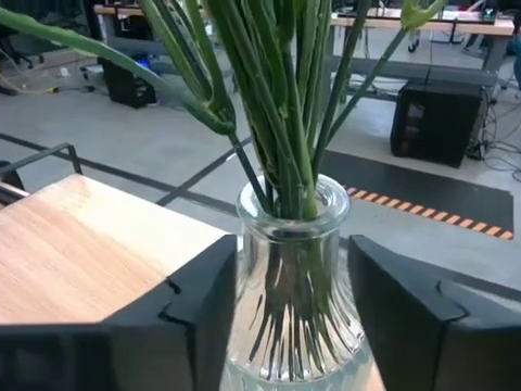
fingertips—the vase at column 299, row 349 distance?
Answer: Close to 0.028 meters.
